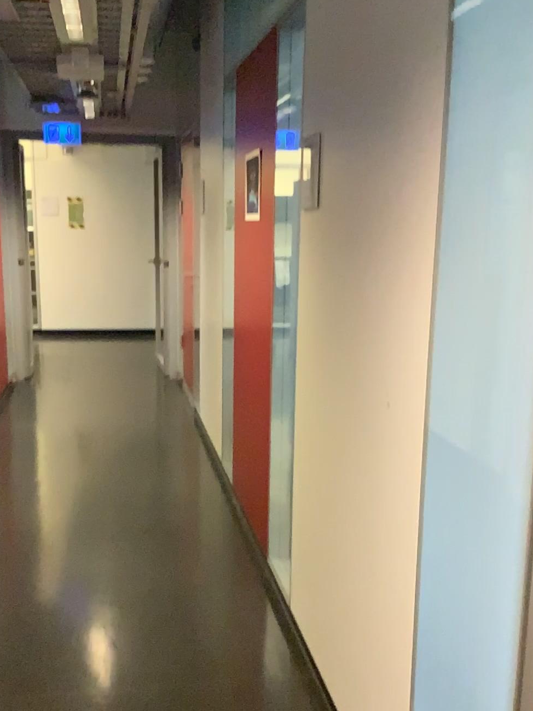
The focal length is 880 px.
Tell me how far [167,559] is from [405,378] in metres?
2.10

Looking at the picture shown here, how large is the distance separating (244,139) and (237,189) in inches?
8.9

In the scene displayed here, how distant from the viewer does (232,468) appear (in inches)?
161

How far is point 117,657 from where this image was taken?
9.34ft

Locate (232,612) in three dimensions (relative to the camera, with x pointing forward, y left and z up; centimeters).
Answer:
(321, 13, -96)

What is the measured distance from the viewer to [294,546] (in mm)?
3113

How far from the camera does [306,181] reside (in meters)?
2.77

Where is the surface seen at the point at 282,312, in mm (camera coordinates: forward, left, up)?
(3589, -63, 173)

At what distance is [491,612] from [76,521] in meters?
2.99

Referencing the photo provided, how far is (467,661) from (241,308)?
2.45 metres

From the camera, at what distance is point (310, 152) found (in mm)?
2738

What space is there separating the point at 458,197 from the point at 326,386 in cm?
106

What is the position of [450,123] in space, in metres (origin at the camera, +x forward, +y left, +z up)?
(1.69, -0.34, 0.43)

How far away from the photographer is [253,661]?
2837 millimetres

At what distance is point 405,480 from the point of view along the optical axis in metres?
1.95

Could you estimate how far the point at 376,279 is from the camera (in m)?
2.08

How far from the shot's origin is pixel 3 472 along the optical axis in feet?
15.8
